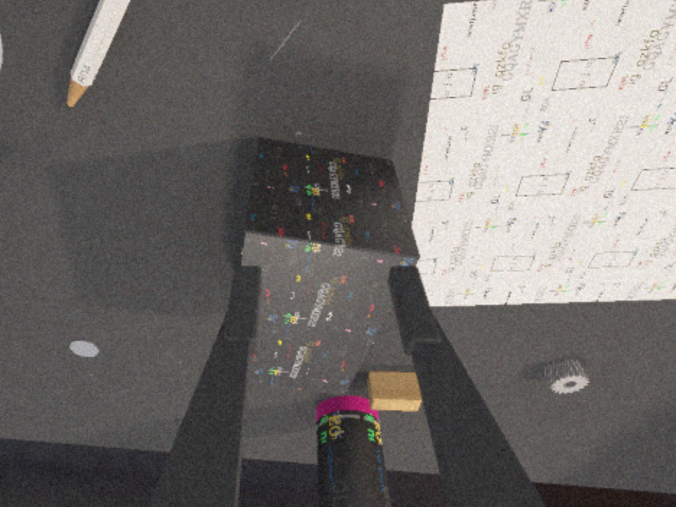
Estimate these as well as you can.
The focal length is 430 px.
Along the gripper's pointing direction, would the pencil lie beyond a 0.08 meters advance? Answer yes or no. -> Yes.
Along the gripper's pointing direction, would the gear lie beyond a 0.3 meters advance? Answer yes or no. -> No.
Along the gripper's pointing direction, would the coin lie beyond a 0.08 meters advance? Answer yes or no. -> Yes.
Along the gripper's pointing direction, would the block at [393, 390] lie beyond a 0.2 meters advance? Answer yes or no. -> No.
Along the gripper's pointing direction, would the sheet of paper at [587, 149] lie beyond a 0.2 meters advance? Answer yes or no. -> No.
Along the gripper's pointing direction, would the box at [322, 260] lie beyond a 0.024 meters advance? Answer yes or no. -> Yes.
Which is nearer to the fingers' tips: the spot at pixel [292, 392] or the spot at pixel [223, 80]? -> The spot at pixel [223, 80].
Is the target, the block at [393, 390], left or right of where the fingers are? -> Right.
